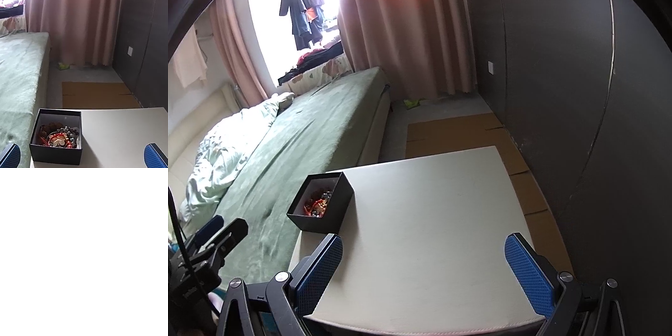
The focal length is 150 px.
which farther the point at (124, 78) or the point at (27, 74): point at (124, 78)
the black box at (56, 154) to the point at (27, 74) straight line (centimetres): 47.0
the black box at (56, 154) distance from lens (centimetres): 25.9
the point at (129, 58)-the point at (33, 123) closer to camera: point at (33, 123)
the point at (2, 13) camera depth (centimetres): 148.4
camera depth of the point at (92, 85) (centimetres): 148.7
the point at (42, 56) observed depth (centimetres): 89.1
